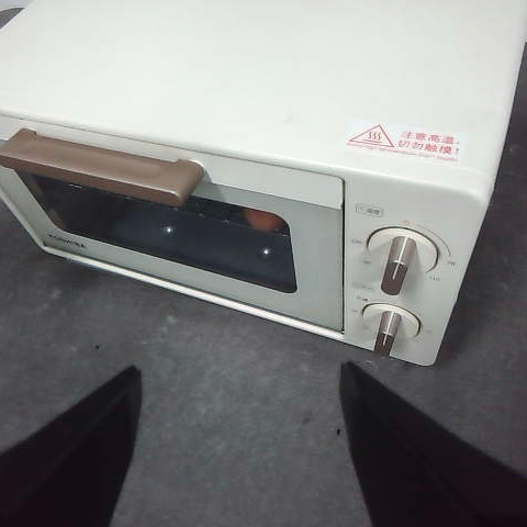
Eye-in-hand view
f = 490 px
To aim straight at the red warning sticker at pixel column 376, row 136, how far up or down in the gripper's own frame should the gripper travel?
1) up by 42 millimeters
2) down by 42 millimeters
1

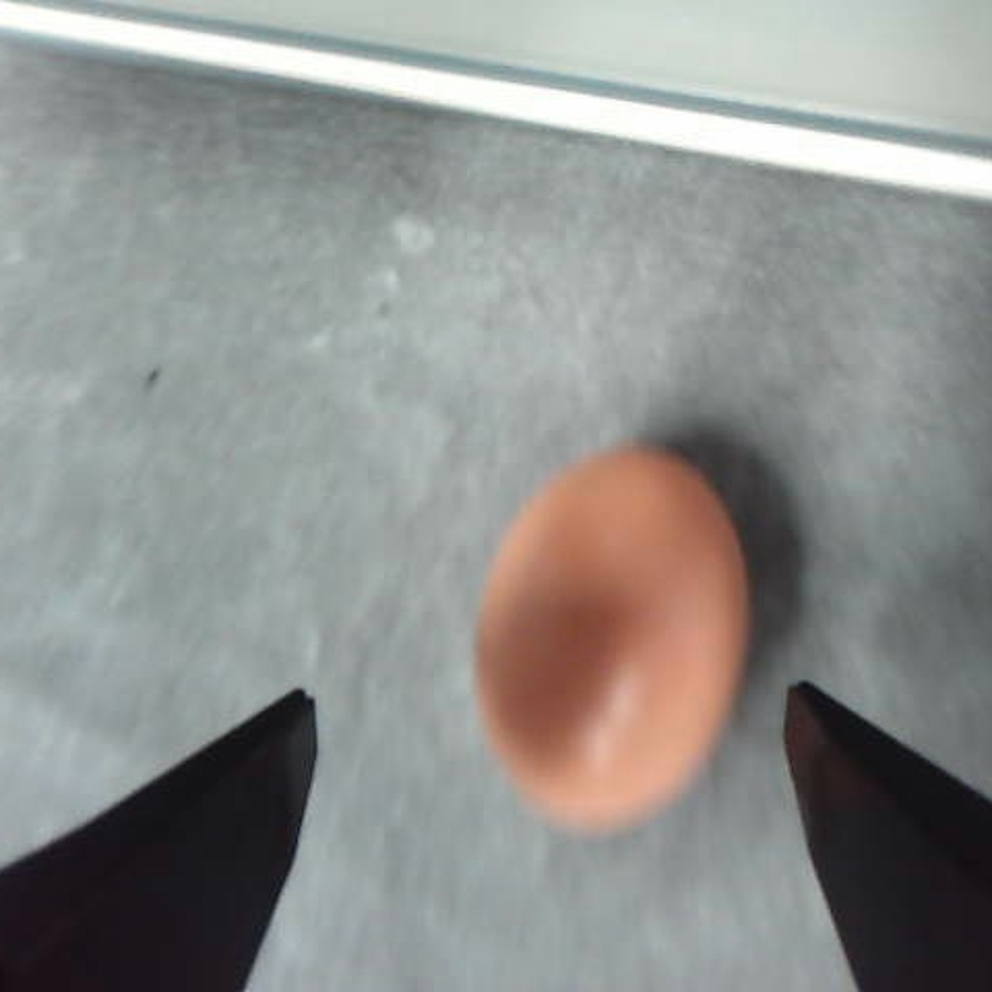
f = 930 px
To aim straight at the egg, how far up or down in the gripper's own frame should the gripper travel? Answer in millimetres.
up by 4 millimeters

